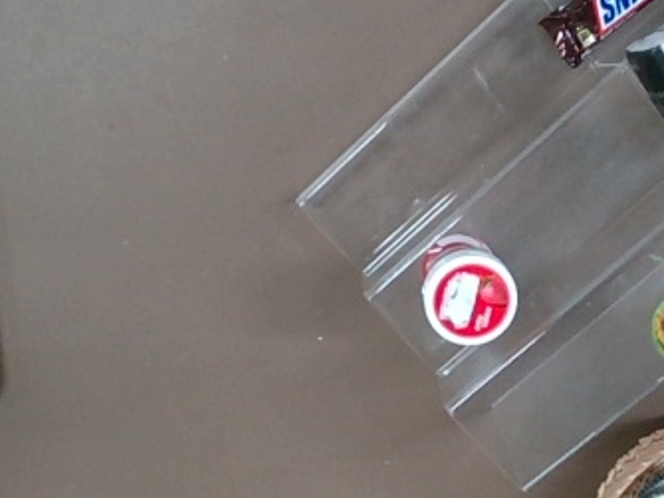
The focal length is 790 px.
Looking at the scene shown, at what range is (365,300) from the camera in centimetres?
60.9

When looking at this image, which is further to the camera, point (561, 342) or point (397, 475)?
point (397, 475)

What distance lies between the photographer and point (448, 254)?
429 millimetres

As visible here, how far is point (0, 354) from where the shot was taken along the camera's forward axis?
2.106ft

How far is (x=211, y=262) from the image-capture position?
0.614m

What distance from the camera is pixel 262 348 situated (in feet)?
2.047

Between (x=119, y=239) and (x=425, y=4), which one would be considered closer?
(x=425, y=4)

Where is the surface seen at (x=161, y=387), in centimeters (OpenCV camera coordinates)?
(-13.7, 11.2, 63.8)

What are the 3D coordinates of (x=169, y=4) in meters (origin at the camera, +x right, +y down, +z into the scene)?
(-0.114, -0.172, 0.577)

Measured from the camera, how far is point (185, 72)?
1.920 feet

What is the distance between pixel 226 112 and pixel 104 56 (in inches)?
3.73

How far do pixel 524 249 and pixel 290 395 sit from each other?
21.8 cm

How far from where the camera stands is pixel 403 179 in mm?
589

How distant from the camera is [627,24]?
1.731 ft

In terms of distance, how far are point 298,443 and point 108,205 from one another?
24.0 cm

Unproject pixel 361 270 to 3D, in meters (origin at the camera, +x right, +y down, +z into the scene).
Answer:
(0.023, 0.017, 0.606)

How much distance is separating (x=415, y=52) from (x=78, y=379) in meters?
0.368

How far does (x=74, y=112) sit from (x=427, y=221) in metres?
0.272

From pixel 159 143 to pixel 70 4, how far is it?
11.2 cm

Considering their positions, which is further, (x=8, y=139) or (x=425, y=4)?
(x=8, y=139)

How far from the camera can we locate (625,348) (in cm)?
53.6
